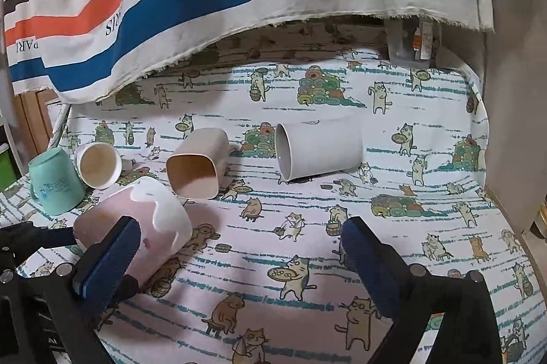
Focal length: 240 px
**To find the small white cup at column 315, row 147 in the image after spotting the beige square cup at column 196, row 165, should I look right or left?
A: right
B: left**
A: right

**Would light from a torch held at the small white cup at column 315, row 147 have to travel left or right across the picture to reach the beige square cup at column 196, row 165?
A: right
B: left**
B: left

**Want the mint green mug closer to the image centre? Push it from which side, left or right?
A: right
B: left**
B: left

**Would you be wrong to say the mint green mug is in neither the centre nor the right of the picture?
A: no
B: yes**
A: no

